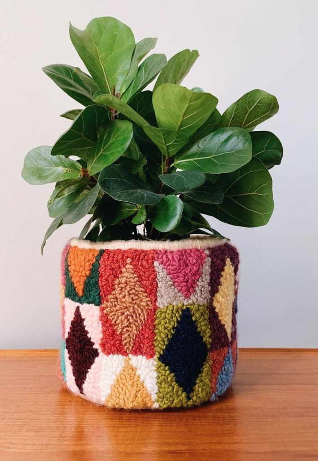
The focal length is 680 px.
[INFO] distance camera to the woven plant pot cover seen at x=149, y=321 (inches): 29.9
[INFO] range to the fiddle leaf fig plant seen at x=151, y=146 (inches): 32.4
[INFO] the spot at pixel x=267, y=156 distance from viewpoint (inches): 32.9
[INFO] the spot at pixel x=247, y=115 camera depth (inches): 31.8
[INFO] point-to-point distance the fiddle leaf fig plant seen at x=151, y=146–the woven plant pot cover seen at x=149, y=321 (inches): 8.5
